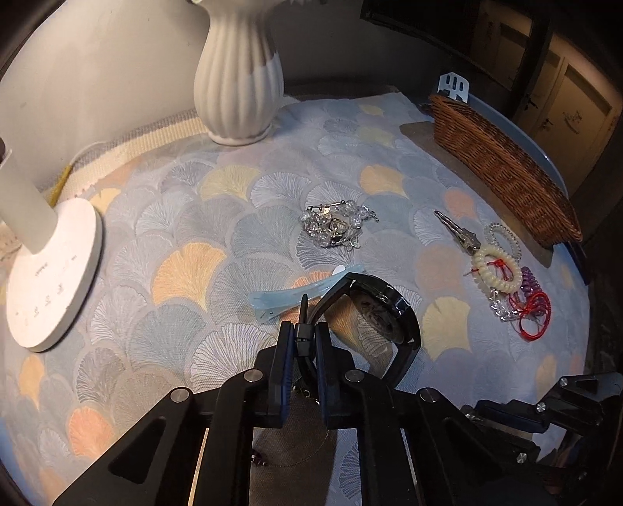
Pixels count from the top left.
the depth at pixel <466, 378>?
5.0 inches
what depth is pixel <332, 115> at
10.7 inches
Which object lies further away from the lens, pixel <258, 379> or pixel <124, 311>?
pixel <124, 311>
